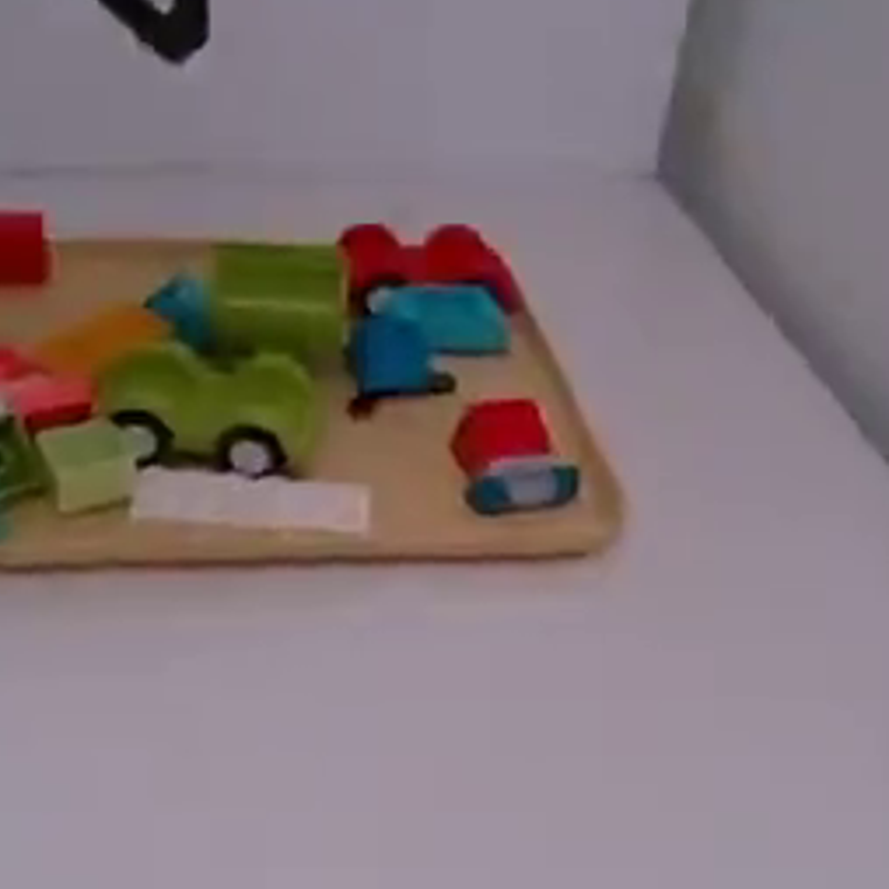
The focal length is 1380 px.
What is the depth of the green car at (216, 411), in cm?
58.5
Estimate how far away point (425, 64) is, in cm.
83.7
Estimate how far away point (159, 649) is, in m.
0.504
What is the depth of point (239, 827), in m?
0.441
